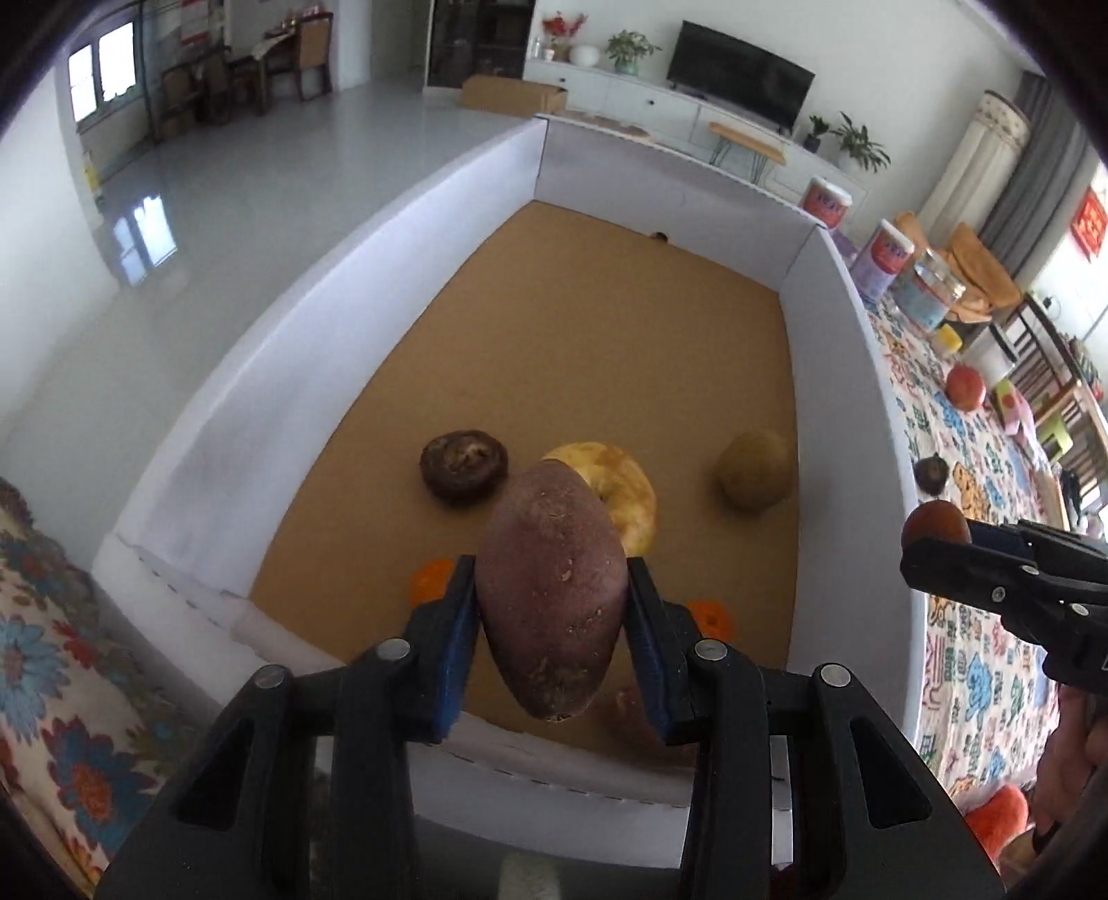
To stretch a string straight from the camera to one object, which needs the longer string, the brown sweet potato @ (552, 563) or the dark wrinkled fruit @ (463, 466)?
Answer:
the dark wrinkled fruit
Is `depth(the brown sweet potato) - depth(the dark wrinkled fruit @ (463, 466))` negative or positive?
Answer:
negative
